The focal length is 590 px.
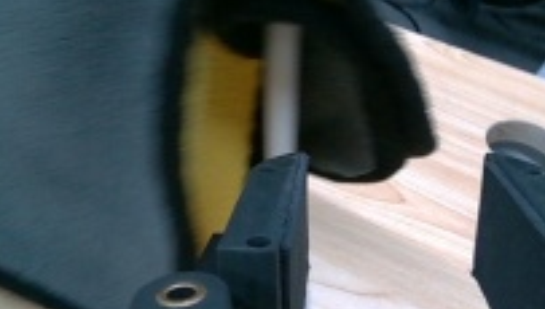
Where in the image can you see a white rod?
(283, 95)

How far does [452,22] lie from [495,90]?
58.32 inches

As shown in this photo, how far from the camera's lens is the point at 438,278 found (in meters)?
0.27

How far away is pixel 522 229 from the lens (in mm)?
82

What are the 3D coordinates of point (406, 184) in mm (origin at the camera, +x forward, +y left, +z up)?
(319, -75, -16)

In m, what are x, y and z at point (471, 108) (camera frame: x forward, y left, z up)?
(0.373, -0.131, 0.030)

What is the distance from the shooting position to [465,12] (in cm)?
154.7

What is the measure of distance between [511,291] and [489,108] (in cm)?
31.1

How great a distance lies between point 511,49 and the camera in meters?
1.66

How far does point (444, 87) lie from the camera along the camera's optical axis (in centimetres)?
39.3

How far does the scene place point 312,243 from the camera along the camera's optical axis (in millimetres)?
287

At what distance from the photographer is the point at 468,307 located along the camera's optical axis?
0.26 metres

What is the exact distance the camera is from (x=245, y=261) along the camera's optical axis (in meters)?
0.07

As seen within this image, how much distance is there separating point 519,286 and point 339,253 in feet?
0.66
